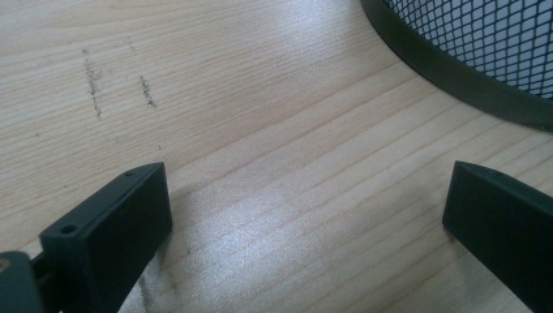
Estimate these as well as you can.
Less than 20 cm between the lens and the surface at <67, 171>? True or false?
True
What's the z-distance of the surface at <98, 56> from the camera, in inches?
Around 6.3 in
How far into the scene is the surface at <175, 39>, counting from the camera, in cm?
Around 16.8 cm
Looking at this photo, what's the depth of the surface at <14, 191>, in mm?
Around 125 mm
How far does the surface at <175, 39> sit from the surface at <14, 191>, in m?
Around 0.111 m
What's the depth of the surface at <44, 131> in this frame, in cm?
Around 13.9 cm
